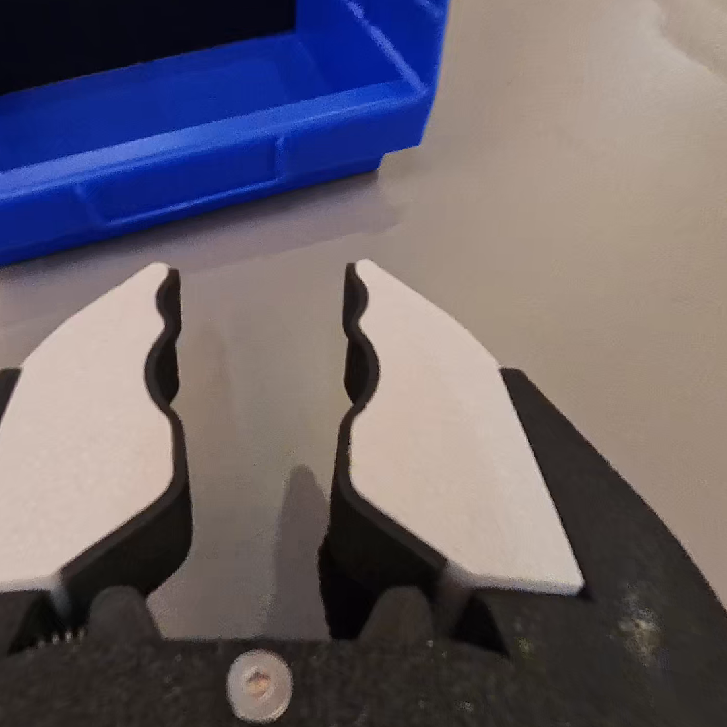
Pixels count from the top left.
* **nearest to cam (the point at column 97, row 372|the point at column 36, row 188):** point at column 97, row 372
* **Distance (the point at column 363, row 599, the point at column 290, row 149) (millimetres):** 155
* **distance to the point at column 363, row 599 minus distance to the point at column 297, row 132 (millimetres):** -27
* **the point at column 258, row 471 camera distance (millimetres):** 182
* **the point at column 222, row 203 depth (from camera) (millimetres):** 228
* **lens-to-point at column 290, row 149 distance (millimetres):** 200
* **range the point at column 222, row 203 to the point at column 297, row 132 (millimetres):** 54
